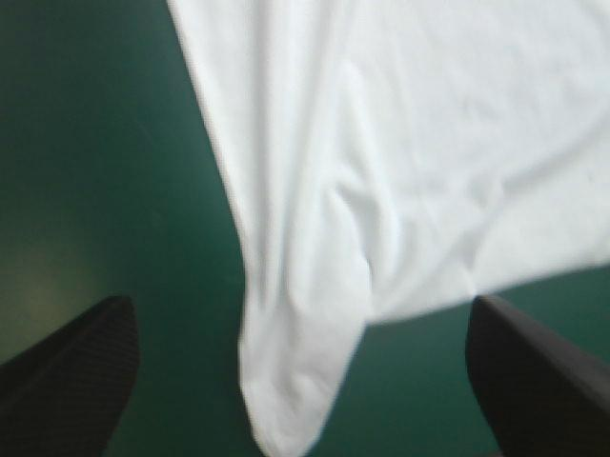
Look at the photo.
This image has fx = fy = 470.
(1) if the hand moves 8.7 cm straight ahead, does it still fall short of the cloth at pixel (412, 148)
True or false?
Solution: true
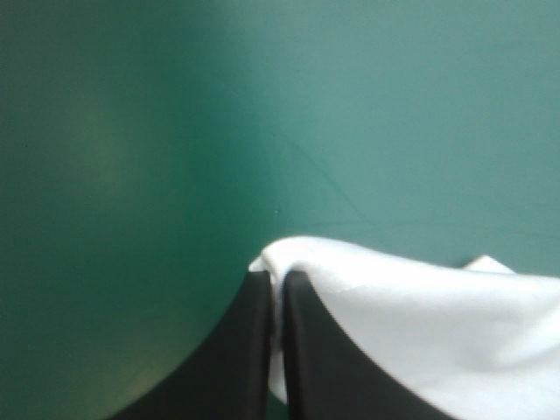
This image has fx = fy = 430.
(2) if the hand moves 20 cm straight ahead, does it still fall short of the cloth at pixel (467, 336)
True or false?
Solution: false
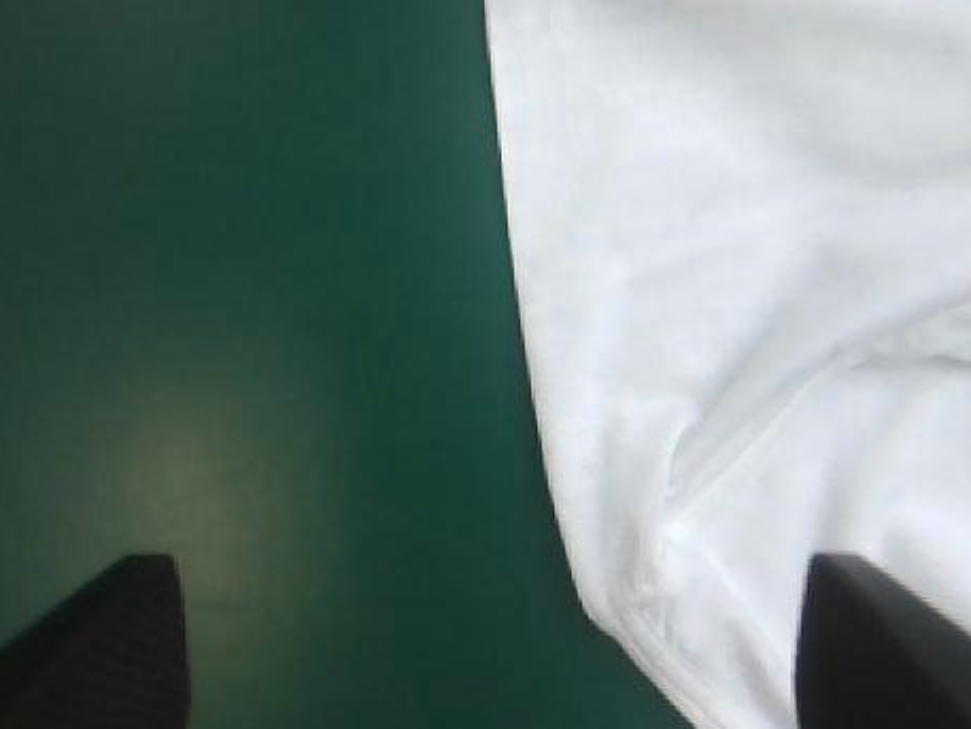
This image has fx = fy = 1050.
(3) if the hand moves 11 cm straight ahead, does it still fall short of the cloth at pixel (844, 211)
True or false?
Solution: true
